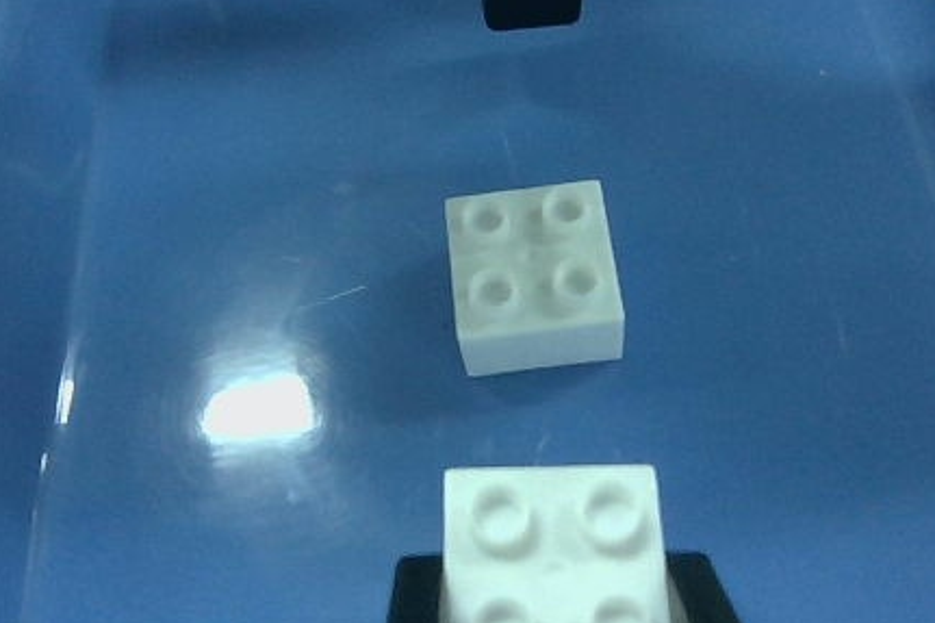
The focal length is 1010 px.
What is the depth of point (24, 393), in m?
0.208
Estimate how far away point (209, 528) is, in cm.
19.7
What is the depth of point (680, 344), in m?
0.207
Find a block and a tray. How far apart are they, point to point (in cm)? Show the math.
Block: pixel (532, 270), depth ≈ 19.6 cm
Tray: pixel (165, 400), depth ≈ 21.2 cm
Gap across the image ≈ 8.1 cm
Depth gap = 21.2 − 19.6 = 1.6 cm
Straight-line distance = √(gap across the image² + depth gap²) = √(8.1² + 1.6²) = 8.3 cm
